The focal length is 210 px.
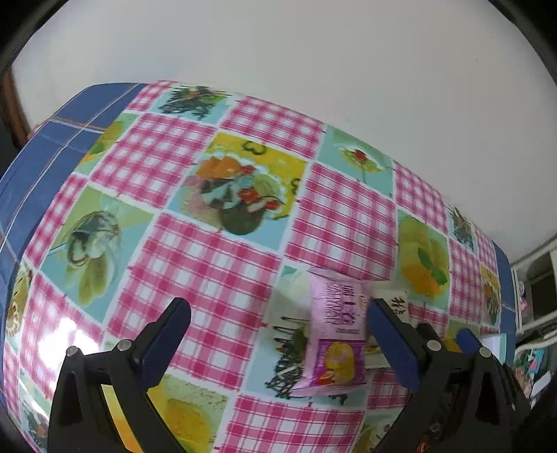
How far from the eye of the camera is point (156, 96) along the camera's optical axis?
23.5cm

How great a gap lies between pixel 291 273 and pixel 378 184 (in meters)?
0.174

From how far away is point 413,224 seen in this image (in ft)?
0.818

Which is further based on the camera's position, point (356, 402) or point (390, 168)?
point (390, 168)

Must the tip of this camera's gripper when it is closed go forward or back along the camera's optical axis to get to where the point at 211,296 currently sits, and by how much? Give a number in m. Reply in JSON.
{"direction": "forward", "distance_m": 0.036}

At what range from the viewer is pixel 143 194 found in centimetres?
18.6

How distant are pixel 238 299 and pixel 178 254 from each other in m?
0.065

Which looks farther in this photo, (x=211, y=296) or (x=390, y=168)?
(x=390, y=168)

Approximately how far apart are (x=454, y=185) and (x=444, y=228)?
97 millimetres

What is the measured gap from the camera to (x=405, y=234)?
23.8 cm

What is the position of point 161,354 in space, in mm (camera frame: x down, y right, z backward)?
(48, -49, -71)

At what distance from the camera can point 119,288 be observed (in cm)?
14.7

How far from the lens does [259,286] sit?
7.08 inches

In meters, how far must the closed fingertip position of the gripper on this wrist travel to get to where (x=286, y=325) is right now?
0.056

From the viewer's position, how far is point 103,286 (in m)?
0.143

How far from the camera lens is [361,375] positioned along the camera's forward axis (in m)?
0.134

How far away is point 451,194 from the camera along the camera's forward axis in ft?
0.977

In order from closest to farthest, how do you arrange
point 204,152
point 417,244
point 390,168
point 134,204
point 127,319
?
1. point 127,319
2. point 134,204
3. point 204,152
4. point 417,244
5. point 390,168

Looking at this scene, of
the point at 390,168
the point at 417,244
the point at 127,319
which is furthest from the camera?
the point at 390,168

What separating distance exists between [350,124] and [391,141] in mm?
71

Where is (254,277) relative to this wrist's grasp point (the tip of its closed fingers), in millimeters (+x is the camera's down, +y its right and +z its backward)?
(-2, -19, -51)

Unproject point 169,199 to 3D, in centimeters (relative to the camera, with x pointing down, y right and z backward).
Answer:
(-4.0, -10.7, -19.0)

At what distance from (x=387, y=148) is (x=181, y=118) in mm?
305

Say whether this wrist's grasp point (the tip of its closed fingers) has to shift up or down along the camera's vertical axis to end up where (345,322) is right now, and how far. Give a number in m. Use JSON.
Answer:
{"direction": "down", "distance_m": 0.028}

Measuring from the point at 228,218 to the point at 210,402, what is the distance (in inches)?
6.49

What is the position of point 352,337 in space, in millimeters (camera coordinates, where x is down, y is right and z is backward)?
(73, 57, -142)
